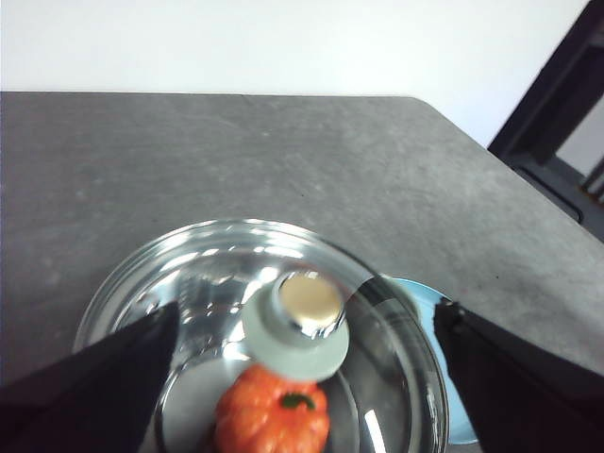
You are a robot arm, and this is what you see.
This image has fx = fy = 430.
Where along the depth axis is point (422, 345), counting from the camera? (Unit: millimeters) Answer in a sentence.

The camera is 324 millimeters from point (422, 345).

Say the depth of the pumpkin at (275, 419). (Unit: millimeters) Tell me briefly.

Looks like 284 millimeters.

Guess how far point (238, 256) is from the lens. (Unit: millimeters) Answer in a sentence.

It's 355 millimeters away.

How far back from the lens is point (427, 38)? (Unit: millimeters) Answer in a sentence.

The depth is 987 millimeters.

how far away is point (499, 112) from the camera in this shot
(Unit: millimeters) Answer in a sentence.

It's about 1404 millimeters away.

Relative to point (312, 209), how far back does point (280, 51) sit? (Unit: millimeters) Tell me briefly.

Estimated 158 millimeters.

